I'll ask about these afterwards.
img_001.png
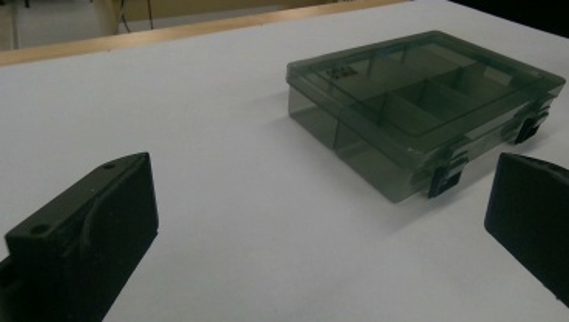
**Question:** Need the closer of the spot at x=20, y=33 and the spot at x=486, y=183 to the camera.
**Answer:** spot at x=486, y=183

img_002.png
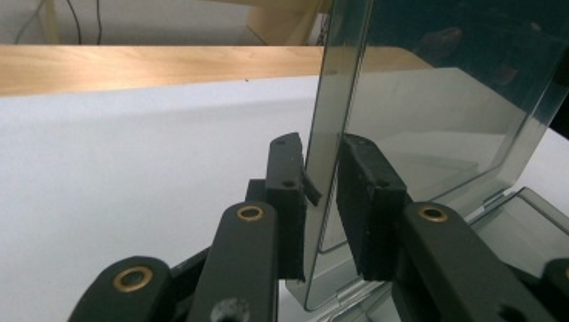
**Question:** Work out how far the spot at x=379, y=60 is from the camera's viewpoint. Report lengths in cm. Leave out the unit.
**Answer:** 12.6

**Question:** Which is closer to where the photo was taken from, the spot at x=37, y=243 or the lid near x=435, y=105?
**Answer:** spot at x=37, y=243

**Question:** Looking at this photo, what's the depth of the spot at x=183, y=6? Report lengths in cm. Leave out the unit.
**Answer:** 182.4

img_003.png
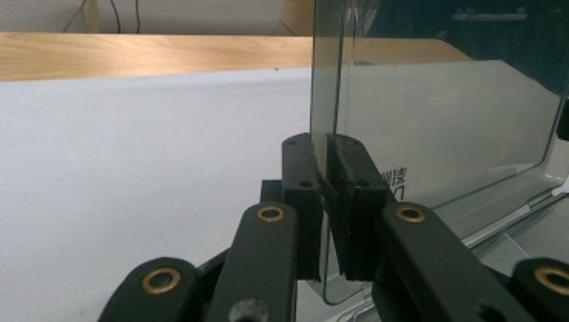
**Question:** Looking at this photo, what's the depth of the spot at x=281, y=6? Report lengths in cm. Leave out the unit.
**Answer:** 183.2

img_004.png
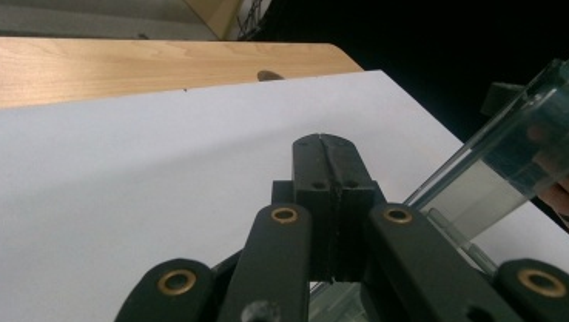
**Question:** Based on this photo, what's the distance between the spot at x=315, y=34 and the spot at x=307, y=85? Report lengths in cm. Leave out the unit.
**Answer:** 99.8

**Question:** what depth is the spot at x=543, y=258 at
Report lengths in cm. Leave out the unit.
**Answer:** 38.8

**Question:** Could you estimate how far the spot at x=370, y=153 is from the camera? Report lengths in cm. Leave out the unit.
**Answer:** 36.7

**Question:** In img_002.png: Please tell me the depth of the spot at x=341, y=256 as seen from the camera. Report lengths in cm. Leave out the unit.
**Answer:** 12.3

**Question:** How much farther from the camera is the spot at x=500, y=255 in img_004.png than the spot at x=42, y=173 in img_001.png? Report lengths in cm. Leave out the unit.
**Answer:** 12.8

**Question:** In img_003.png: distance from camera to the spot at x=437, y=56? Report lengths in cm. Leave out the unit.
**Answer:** 15.2

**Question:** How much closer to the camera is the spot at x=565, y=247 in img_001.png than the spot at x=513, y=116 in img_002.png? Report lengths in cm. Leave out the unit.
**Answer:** 13.9

